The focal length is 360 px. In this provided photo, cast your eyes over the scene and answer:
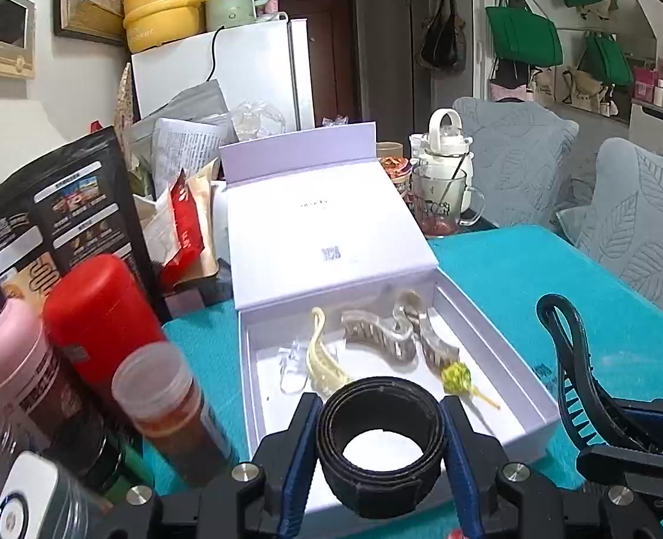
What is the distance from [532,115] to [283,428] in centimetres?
90.2

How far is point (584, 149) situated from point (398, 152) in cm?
171.0

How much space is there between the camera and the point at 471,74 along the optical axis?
5.757ft

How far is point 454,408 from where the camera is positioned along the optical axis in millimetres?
99

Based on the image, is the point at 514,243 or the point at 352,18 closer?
the point at 514,243

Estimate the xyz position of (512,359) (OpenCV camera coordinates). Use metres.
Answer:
(0.150, 0.073, 0.268)

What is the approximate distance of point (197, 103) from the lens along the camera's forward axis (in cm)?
55.3

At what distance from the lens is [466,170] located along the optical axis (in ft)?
1.96

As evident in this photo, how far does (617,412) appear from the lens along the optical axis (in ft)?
0.33

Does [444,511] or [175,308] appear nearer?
[444,511]

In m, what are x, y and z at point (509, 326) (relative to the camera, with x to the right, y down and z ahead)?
(0.199, 0.062, 0.368)

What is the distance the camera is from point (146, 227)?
1.414 feet

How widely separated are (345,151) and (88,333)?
0.41m

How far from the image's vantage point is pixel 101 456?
205 mm

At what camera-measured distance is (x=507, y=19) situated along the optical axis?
54.80 inches

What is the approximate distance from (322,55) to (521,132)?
3.34m

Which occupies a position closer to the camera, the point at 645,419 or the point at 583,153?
the point at 645,419
